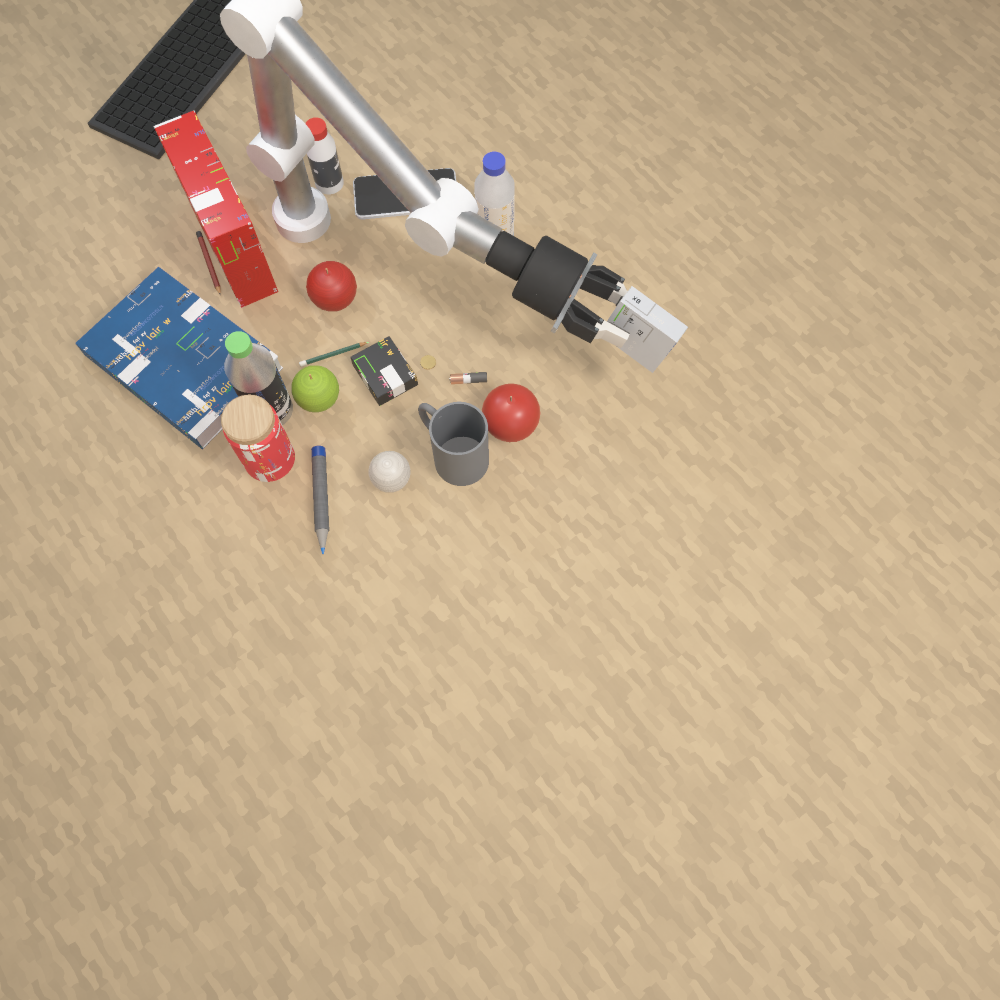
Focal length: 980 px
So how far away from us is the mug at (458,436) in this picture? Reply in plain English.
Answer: The camera is separated from the mug at (458,436) by 1.32 m.
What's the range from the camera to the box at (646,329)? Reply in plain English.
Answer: The box at (646,329) lies at roughly 1.16 m from the camera.
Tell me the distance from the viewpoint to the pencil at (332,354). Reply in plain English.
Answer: Looking through the camera, the pencil at (332,354) is about 1.36 m away.
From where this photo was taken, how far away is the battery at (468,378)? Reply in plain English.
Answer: The battery at (468,378) appears at a camera distance of 1.34 m.
